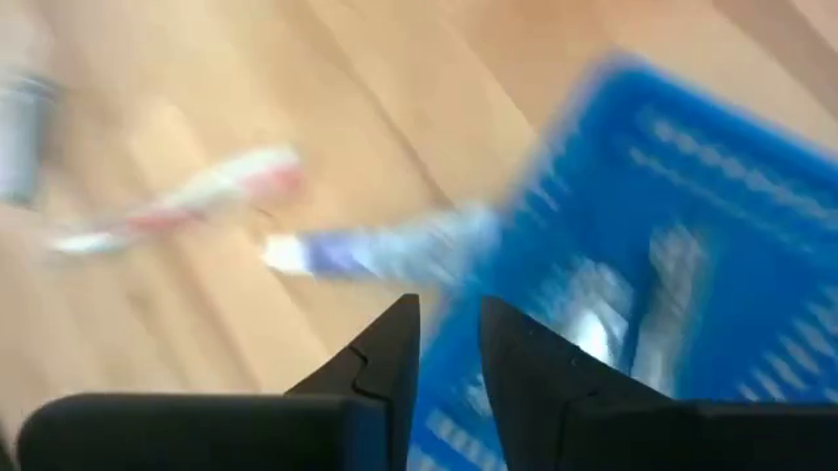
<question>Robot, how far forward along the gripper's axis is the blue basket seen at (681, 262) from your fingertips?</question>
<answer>Something like 47 mm.</answer>
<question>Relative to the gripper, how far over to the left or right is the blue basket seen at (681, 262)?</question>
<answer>Close to 87 mm right.</answer>
